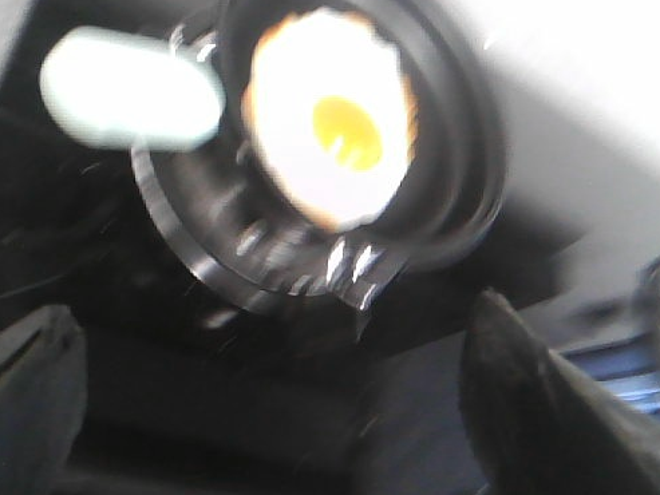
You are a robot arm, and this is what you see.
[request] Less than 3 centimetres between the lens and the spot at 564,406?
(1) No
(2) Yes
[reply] (1)
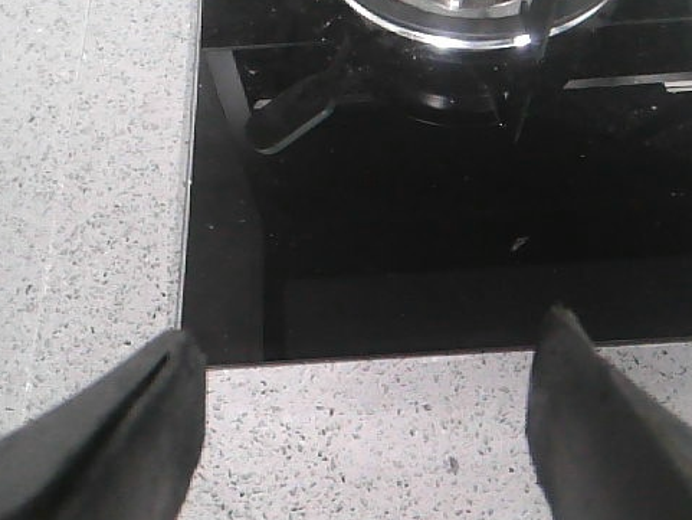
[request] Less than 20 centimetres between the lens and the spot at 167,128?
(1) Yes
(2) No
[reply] (2)
